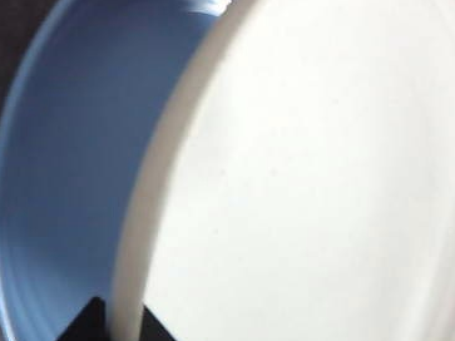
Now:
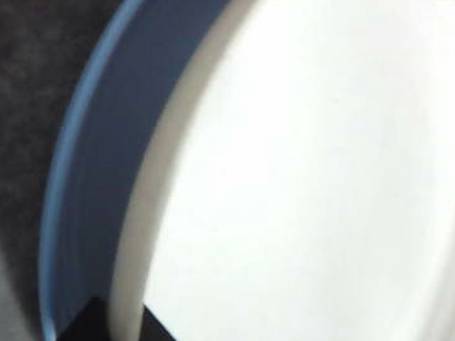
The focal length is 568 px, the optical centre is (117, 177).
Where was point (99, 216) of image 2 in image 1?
[41, 200]
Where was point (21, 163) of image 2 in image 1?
out of view
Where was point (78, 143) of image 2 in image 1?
[19, 139]
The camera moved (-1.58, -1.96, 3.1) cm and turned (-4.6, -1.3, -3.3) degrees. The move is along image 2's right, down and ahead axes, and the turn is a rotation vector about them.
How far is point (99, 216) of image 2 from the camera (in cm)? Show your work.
In image 1: (41, 200)
Lens distortion: small
With the camera's turn undone = (41, 200) rotated by (4.6, 1.3, 3.3) degrees = (54, 150)
Shift in y = 150 − 216 = -66 px
Pixels from centre = 150 − 177 = -27 px
Depth = (focal length × move down − pixels from centre × move ahead) / shift = (568 × (-1.96) − (-27) × 3.1) / (-66) = (-1113.28 − (-83.7)) / (-66) = -1029.58 / (-66) = 15.6 cm
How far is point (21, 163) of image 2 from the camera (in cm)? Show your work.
In image 1: out of view, so can't triangulate
Depth ≈ 15.2 cm
